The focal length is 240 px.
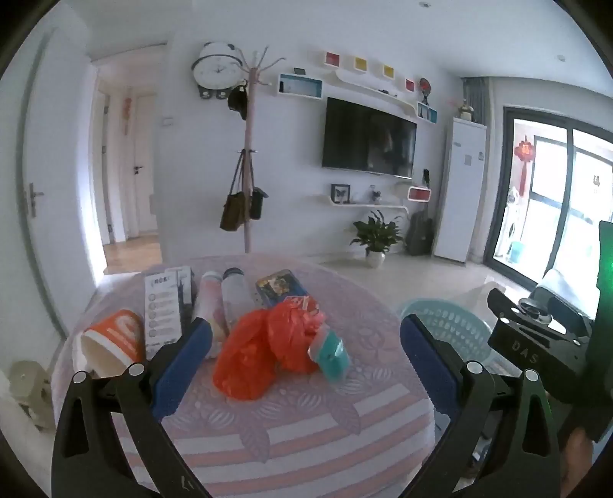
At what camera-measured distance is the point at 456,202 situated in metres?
2.29

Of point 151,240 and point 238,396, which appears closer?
point 238,396

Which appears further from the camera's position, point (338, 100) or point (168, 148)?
point (338, 100)

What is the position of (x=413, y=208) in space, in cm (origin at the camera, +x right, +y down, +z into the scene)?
(123.5, -52.7, 248.8)

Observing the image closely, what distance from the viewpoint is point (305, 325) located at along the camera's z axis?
0.27m

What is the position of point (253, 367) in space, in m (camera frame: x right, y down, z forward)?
(-0.055, 0.118, 0.222)

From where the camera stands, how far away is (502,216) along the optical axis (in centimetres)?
229.2

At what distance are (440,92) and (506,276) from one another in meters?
2.46

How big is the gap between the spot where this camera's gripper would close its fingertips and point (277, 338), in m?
0.14

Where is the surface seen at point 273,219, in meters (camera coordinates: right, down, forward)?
(-0.275, -0.288, 1.935)

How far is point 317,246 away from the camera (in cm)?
218.8

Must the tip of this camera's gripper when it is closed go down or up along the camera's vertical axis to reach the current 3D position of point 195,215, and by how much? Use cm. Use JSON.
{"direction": "up", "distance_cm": 33.2}

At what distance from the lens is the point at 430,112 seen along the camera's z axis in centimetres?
208.6

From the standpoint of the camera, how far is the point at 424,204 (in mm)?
2531

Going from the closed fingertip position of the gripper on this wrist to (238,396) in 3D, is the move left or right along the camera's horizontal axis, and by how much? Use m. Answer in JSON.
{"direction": "left", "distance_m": 0.072}

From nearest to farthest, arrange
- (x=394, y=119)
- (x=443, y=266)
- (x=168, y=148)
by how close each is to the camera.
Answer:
(x=168, y=148) → (x=394, y=119) → (x=443, y=266)

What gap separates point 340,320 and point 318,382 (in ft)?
0.42

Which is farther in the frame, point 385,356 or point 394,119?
point 394,119

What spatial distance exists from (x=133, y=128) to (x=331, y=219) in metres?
2.83

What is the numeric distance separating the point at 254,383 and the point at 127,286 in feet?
1.21

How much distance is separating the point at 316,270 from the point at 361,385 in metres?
0.29

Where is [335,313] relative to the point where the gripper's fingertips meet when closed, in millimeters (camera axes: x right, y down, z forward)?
(47, 64, 250)

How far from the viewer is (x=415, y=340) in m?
0.09

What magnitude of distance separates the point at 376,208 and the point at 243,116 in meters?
1.52

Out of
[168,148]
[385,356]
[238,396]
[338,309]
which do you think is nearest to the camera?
[238,396]

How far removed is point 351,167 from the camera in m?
1.96

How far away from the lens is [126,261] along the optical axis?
80.54 inches
